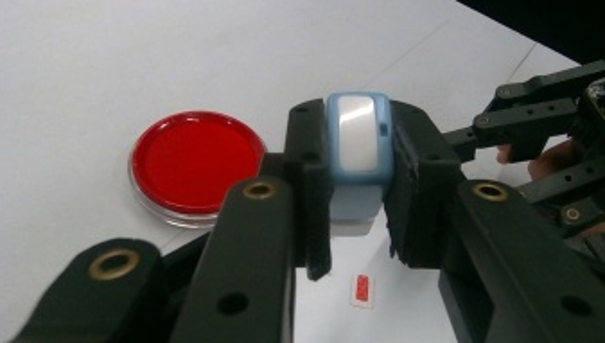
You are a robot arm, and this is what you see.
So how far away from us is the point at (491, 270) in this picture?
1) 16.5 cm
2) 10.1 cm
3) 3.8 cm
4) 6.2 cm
4
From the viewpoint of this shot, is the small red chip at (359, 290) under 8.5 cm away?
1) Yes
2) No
2
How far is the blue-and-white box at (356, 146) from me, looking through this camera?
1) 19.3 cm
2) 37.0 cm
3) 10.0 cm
3
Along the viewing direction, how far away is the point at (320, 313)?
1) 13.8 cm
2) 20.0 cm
2
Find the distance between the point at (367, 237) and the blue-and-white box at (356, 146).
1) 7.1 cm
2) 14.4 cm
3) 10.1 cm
2
